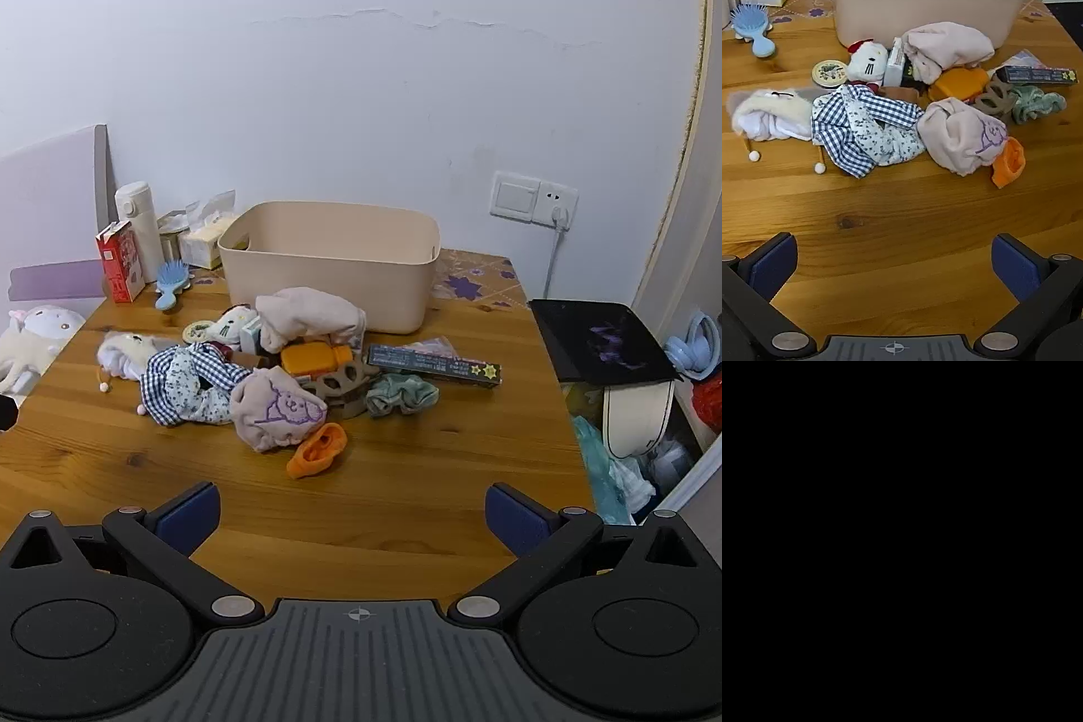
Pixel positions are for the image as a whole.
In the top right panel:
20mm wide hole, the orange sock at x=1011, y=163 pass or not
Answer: No
